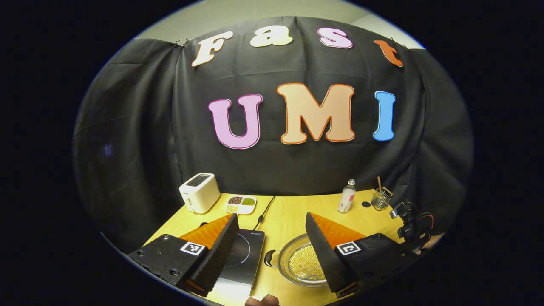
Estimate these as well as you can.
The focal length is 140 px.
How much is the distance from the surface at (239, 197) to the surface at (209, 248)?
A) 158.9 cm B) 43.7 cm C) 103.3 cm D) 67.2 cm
D
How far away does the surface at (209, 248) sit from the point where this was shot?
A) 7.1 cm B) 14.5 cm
A
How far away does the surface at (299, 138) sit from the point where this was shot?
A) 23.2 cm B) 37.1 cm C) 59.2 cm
C
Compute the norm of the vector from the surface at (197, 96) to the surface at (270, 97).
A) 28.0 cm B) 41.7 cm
B
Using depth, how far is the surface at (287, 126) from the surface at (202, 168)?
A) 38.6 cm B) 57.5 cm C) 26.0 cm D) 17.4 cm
B
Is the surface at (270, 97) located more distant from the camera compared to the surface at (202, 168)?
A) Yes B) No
B
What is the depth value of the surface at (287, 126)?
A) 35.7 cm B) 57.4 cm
B
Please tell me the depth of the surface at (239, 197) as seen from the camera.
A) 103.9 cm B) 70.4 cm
B
